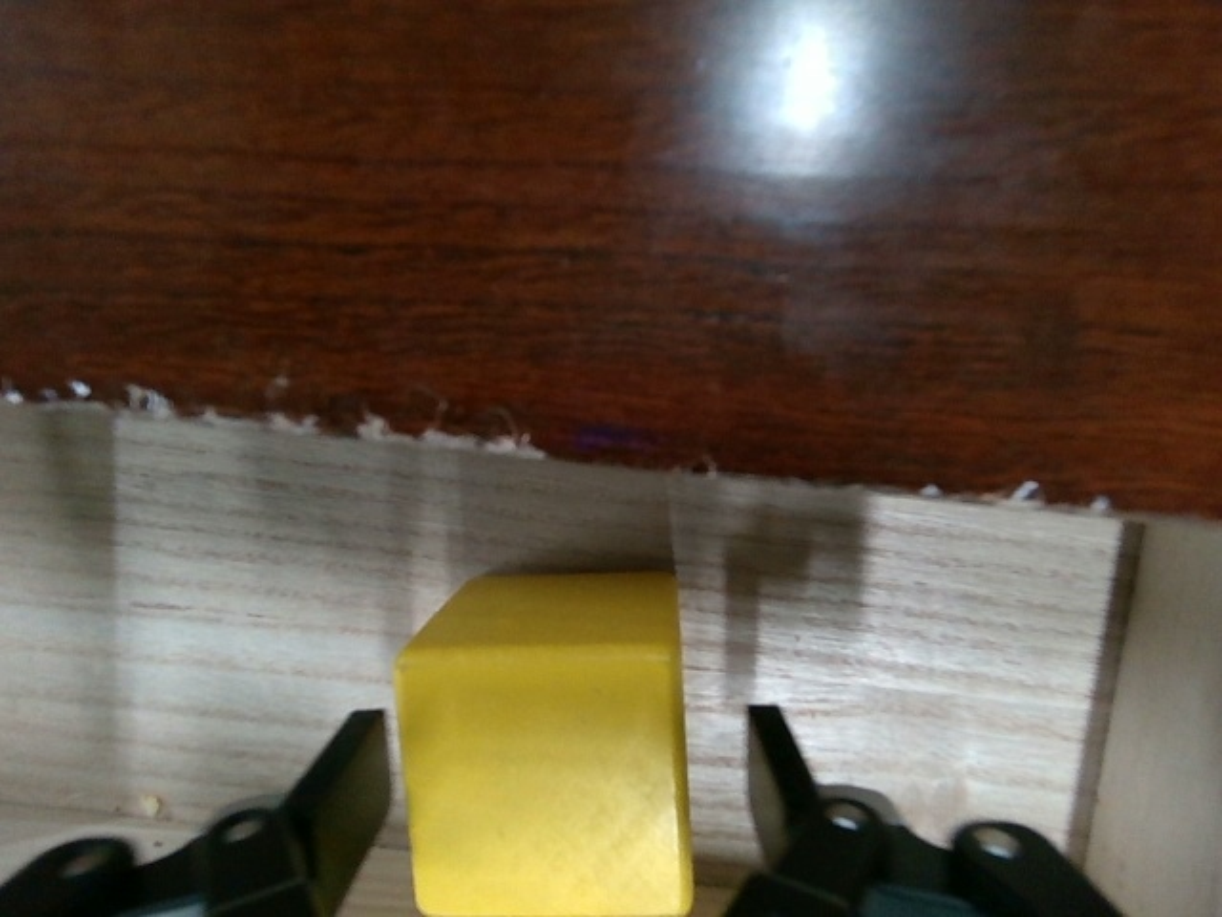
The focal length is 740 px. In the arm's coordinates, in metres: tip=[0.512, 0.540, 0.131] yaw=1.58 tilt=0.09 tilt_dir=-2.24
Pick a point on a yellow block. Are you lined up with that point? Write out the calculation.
Yellow block: at (541, 686)
Going straight down, the gripper lands at: (567, 730)
Gap right in the picture ≈ 0.000 m
Gap up in the picture ≈ 0.023 m
Picture right, in the arm's axes = (cos(yaw), sin(yaw)) = (cos(1.58), sin(1.58)) = (-0.009, 1.000)
Picture up, in the arm's axes = (-sin(yaw), cos(yaw)) = (-1.000, -0.009)
Move = gap right * picture right + gap up * picture up = 0.000 * (-0.009, 1.000) + 0.023 * (-1.000, -0.009) = (-0.023, 0.000) m
Target = tip + move = (0.512, 0.540) + (-0.023, 0.000) = (0.489, 0.540) m
Length of the move = sqrt((-0.023)^2 + 0.000^2) = 0.023 m
Lined up (within 0.02 m)? 0.023 >= 0.02, so no
